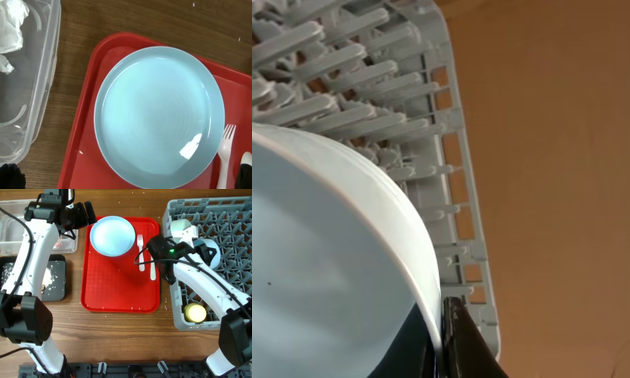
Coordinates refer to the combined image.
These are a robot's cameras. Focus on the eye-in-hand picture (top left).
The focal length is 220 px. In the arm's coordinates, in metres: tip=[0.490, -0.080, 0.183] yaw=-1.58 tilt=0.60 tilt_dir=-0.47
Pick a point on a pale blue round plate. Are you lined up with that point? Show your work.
Pale blue round plate: pixel (158, 116)
Where the gripper would land if it went straight down: (85, 134)
Error right in the image ≈ 0.098 m
Error up in the image ≈ 0.023 m
Image right, in the arm's axes = (cos(yaw), sin(yaw)) = (cos(-1.58), sin(-1.58)) = (-0.009, -1.000)
Image up, in the arm's axes = (-sin(yaw), cos(yaw)) = (1.000, -0.009)
Move = error right × image right + error up × image up = 0.098 × (-0.009, -1.000) + 0.023 × (1.000, -0.009) = (0.022, -0.098) m
Goal = tip + move = (0.490, -0.080) + (0.022, -0.098) = (0.512, -0.178) m
Length of the move = √(0.022² + (-0.098)²) = 0.100 m
Lined up (within 0.02 m)? 0.100 ≥ 0.02, so no
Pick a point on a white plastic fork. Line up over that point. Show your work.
White plastic fork: pixel (225, 153)
Where the gripper would land if it went straight down: (85, 134)
Error right in the image ≈ 0.205 m
Error up in the image ≈ -0.030 m
Image right, in the arm's axes = (cos(yaw), sin(yaw)) = (cos(-1.58), sin(-1.58)) = (-0.009, -1.000)
Image up, in the arm's axes = (-sin(yaw), cos(yaw)) = (1.000, -0.009)
Move = error right × image right + error up × image up = 0.205 × (-0.009, -1.000) + (-0.030) × (1.000, -0.009) = (-0.032, -0.205) m
Goal = tip + move = (0.490, -0.080) + (-0.032, -0.205) = (0.458, -0.285) m
Length of the move = √((-0.032)² + (-0.205)²) = 0.207 m
Lined up to begin with (within 0.02 m)? 0.207 ≥ 0.02, so no
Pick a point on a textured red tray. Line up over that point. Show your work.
Textured red tray: pixel (109, 59)
Where the gripper would land if it went straight down: (85, 134)
Error right in the image ≈ 0.028 m
Error up in the image ≈ 0.096 m
Image right, in the arm's axes = (cos(yaw), sin(yaw)) = (cos(-1.58), sin(-1.58)) = (-0.009, -1.000)
Image up, in the arm's axes = (-sin(yaw), cos(yaw)) = (1.000, -0.009)
Move = error right × image right + error up × image up = 0.028 × (-0.009, -1.000) + 0.096 × (1.000, -0.009) = (0.096, -0.029) m
Goal = tip + move = (0.490, -0.080) + (0.096, -0.029) = (0.586, -0.109) m
Length of the move = √(0.096² + (-0.029)²) = 0.100 m
Lined up to begin with (within 0.02 m)? 0.100 ≥ 0.02, so no
